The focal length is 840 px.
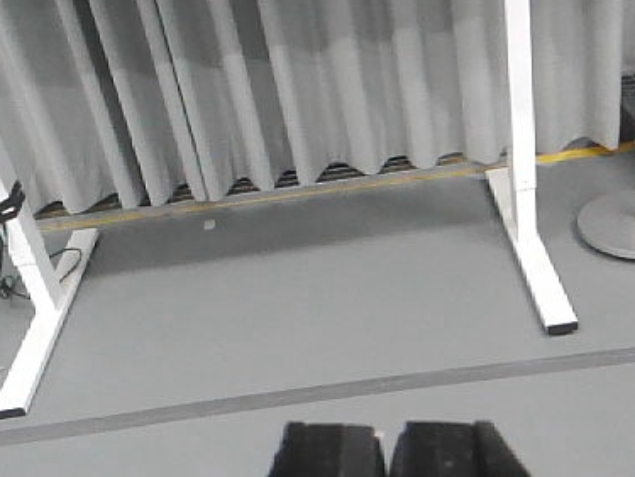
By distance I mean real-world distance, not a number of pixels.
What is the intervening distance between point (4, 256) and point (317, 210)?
781 millimetres

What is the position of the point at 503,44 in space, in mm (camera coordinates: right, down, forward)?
(359, -375, 1603)

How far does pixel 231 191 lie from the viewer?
88.41 inches

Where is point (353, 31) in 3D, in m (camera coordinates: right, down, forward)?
(0.086, -0.494, 2.009)

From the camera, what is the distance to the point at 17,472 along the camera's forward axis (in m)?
1.484

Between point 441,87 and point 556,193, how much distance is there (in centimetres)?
39.7

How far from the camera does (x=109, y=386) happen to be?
5.421 feet

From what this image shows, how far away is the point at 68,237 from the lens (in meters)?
2.199

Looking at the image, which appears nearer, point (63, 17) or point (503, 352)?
point (503, 352)

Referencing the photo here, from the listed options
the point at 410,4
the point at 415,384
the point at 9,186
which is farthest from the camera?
the point at 410,4

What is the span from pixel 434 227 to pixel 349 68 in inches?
17.46

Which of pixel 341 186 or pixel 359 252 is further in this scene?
pixel 341 186

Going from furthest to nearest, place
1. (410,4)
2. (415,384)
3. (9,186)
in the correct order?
(410,4), (9,186), (415,384)

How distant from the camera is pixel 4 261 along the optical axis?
214.6 centimetres

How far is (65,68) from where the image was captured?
2095 mm

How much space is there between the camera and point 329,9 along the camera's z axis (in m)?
1.995

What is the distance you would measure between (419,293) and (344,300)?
15.8 cm

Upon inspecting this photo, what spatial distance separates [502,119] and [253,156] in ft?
2.120

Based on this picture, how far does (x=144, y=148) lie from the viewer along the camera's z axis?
2.139m

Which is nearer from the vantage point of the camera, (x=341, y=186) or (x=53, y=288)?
(x=53, y=288)

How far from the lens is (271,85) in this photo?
6.925ft

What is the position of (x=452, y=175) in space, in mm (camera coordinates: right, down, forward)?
(353, -166, 2166)

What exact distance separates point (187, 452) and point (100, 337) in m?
0.450
